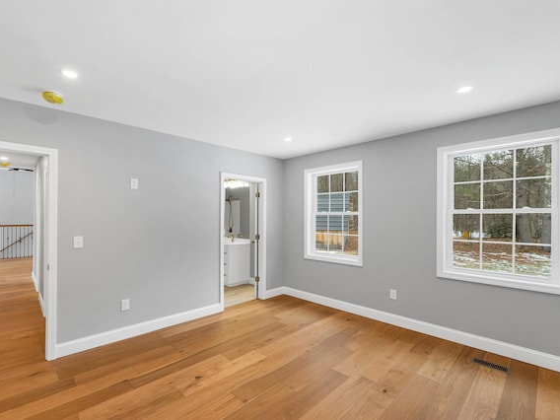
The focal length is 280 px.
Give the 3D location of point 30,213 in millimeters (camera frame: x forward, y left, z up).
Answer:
(9120, 8593, -121)

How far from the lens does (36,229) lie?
16.4ft

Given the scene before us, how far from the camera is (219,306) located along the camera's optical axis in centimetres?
421

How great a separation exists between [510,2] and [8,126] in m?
3.96

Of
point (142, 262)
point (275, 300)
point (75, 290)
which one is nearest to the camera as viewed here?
point (75, 290)

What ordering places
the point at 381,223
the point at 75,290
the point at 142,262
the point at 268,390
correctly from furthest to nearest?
1. the point at 381,223
2. the point at 142,262
3. the point at 75,290
4. the point at 268,390

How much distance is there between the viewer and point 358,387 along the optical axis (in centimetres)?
246

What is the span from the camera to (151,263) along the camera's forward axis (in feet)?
11.5

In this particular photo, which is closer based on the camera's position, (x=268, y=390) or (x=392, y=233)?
(x=268, y=390)

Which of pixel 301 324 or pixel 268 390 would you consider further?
pixel 301 324

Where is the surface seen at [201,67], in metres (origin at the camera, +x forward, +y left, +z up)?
(2.08, 0.60, 1.08)

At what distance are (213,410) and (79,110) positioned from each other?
3.14 m

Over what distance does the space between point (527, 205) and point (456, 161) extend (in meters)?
0.84

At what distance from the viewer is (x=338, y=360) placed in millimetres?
2908

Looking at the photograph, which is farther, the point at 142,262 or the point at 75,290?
the point at 142,262

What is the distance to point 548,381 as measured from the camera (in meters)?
2.60

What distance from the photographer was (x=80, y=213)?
9.63ft

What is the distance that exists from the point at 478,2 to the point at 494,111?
1.94 metres

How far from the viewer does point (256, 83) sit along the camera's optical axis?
2345 mm

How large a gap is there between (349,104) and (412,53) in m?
0.87

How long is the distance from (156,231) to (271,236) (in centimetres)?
214

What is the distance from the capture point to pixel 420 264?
365 cm

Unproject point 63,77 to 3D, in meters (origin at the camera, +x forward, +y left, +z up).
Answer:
(2.17, 1.76, 1.08)
